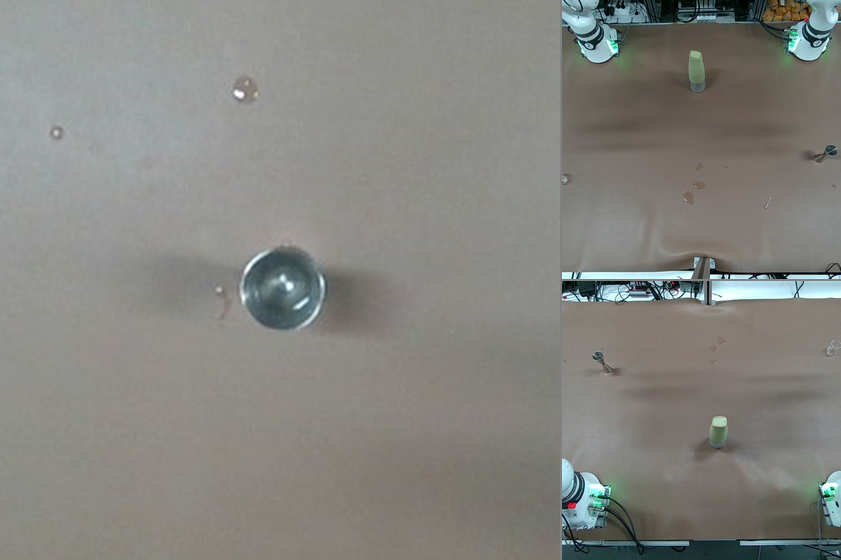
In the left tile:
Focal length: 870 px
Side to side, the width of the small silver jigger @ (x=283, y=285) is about 5.3 cm.
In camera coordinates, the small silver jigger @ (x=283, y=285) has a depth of 52.9 cm.
